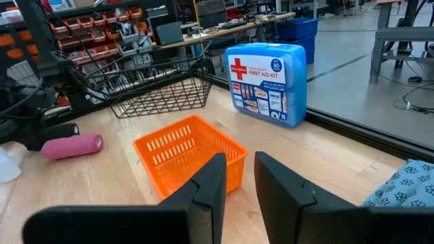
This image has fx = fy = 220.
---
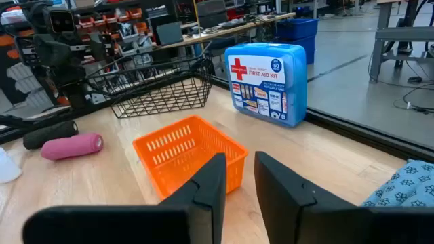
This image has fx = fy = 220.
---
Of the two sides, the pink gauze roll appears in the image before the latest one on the left.
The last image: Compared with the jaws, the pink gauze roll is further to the left in the image.
